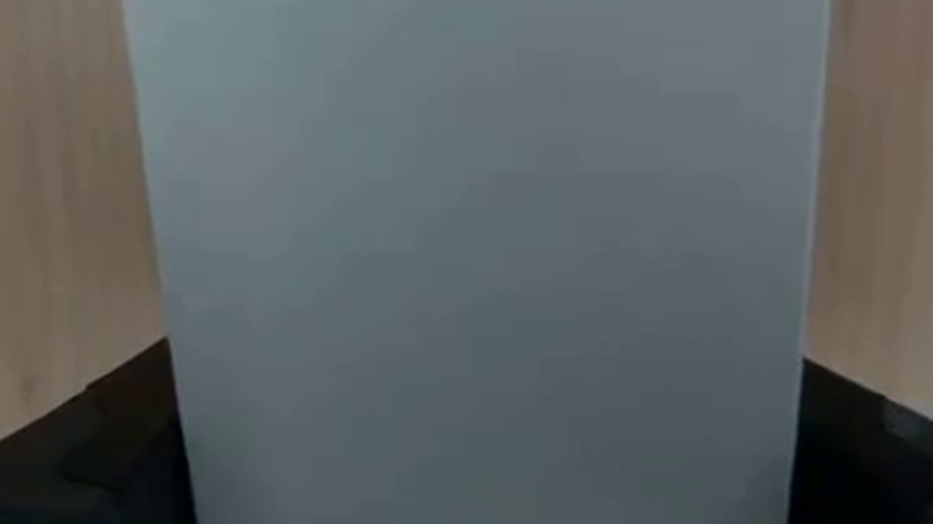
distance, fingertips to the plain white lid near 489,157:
0.052 meters.
